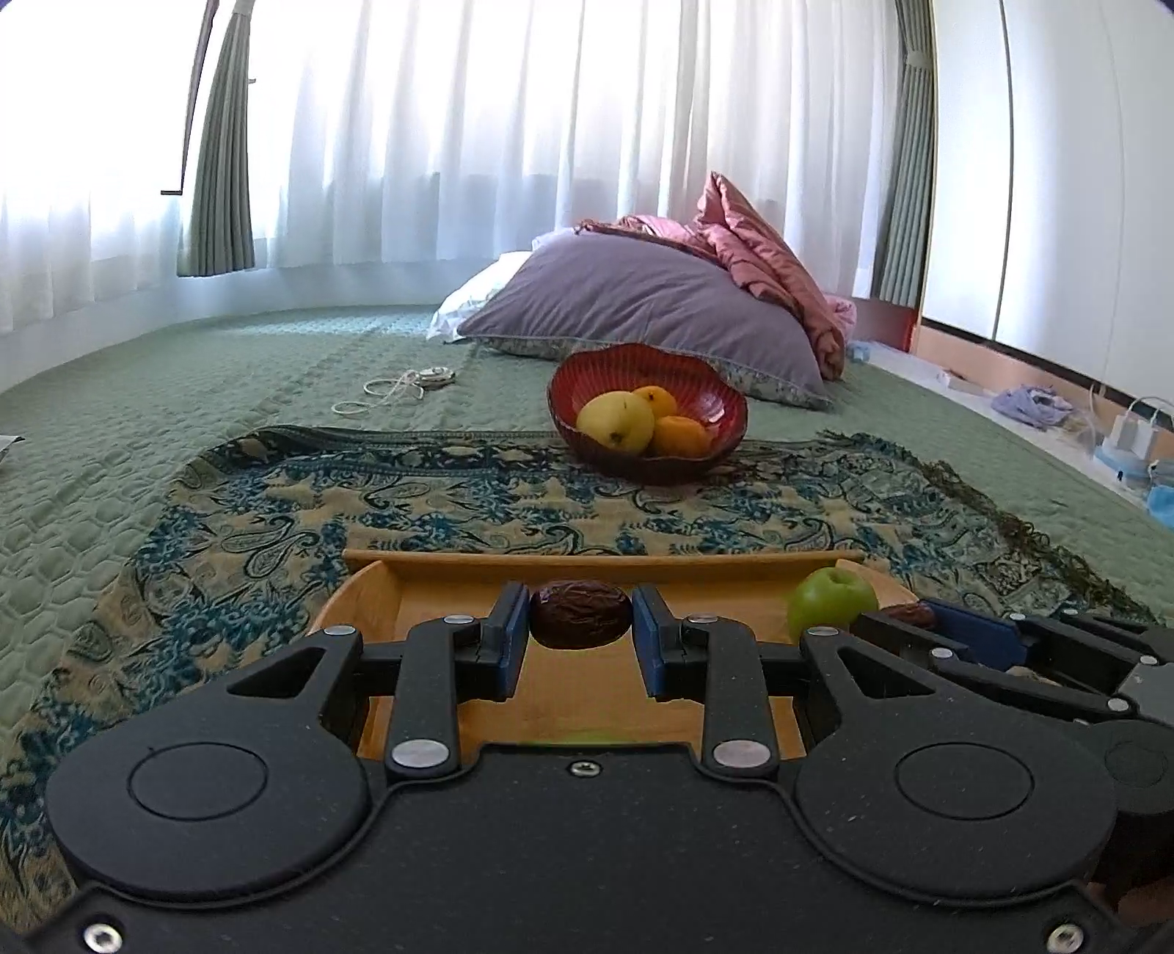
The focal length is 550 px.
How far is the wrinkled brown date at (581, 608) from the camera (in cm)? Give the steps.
True size ~ 1.9 cm
Edge pixels: (581, 580), (581, 649)
Apparent size = 649 - 580 = 69 px
Depth = focal length * true size / apparent size = 550 * 1.9 / 69 = 15.1 cm
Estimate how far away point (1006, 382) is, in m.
1.142
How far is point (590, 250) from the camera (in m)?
1.018
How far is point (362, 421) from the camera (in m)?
0.638
